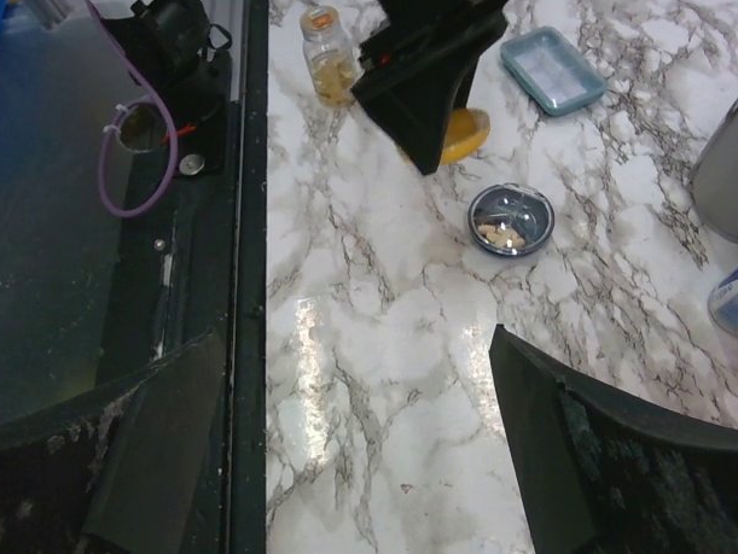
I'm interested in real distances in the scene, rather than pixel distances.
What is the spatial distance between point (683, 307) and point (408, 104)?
0.276 metres

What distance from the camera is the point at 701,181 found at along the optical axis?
402mm

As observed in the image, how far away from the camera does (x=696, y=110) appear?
18.27 inches

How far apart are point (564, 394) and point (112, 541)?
91 mm

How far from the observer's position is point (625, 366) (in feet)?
1.194

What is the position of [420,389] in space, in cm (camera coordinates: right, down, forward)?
(4.2, 9.1, 38.1)

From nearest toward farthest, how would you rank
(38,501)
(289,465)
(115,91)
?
1. (38,501)
2. (289,465)
3. (115,91)

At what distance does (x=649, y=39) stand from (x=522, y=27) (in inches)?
5.43

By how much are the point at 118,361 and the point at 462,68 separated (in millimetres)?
380

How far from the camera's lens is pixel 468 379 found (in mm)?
378

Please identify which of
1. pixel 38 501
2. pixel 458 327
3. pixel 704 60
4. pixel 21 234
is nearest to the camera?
pixel 38 501

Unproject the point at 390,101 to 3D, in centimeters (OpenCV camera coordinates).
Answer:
(1.4, -11.3, 30.6)

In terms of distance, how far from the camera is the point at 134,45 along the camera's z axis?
0.449m

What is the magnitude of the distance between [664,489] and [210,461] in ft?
1.255

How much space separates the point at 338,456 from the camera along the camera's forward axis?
36.7 centimetres

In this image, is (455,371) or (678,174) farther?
(678,174)

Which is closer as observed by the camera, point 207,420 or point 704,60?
point 207,420

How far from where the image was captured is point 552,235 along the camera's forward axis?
0.426 meters

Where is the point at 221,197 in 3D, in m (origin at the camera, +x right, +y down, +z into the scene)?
(-0.157, -0.085, 0.508)

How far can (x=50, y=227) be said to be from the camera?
0.523 meters

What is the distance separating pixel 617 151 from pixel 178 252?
1.463ft

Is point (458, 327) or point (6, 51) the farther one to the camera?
point (6, 51)

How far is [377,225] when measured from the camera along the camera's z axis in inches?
18.11
